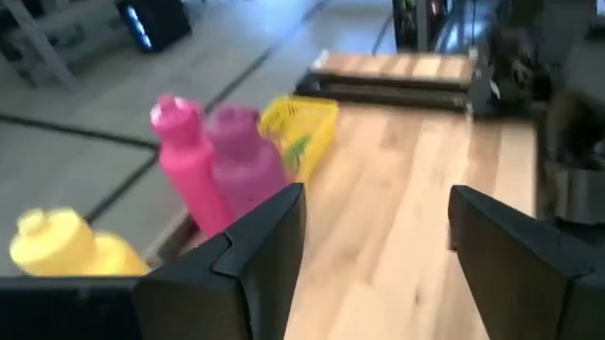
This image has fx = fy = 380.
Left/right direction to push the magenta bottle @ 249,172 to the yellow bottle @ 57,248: left.
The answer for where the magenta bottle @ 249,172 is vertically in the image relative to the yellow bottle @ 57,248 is up.
